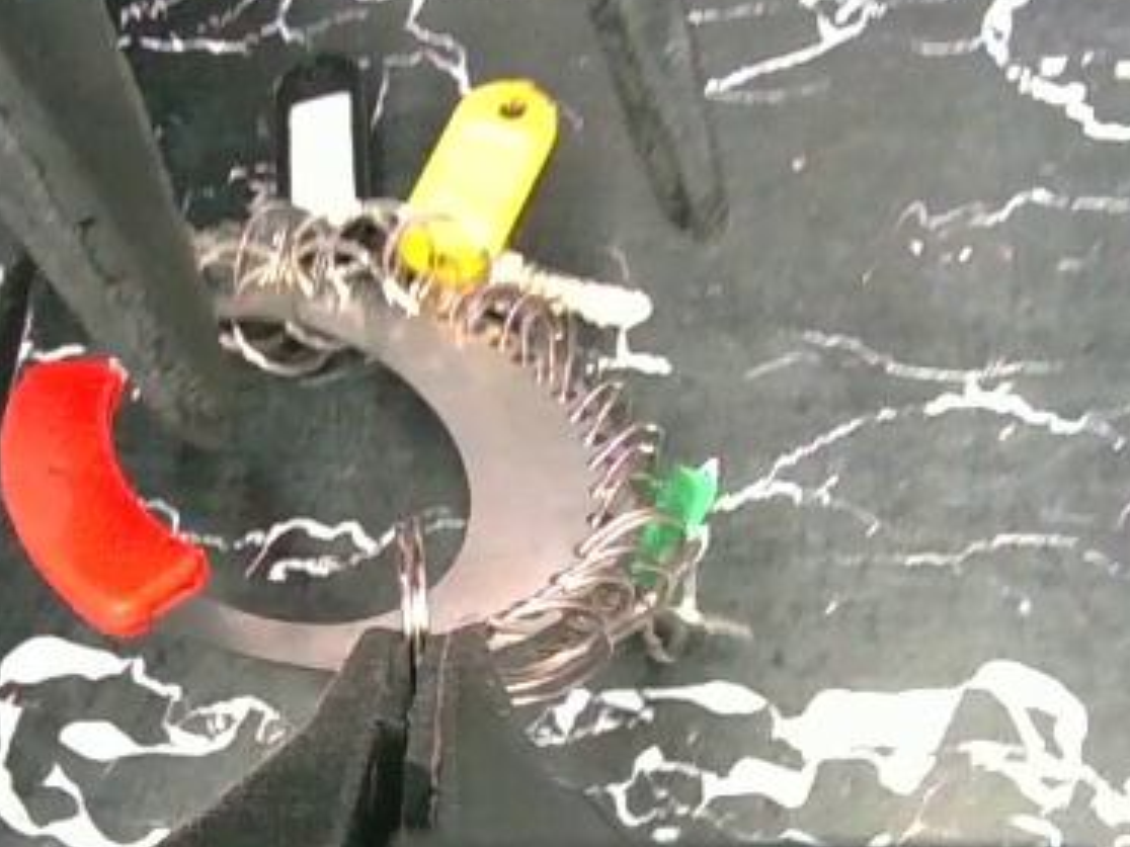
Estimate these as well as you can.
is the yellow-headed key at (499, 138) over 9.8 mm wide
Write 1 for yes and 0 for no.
1

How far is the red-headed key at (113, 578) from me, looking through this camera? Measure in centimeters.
Approx. 17.3 cm.

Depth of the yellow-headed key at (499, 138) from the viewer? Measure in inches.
Approx. 10.2 in.

